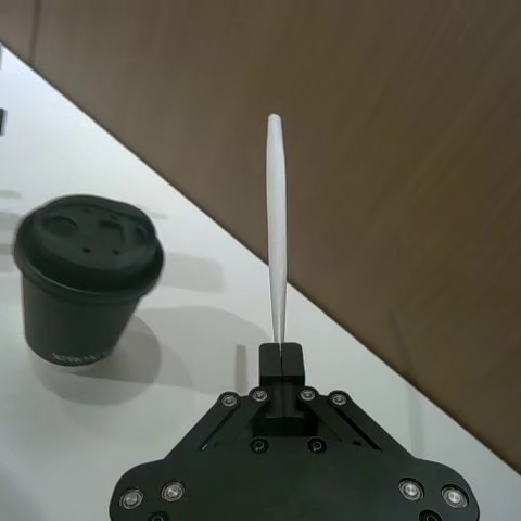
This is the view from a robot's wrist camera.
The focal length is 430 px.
Would you mind estimating how wide the cup at column 88, row 250 is? Use meters. Roughly is fine.
Answer:
0.08 m.
At what distance from the camera does the cup at column 88, row 250 appear? Use meters. Roughly is fine.
Answer:
0.24 m.
I'm curious how long the cup at column 88, row 250 is. Use meters. Roughly is fine.
Answer:
0.11 m.
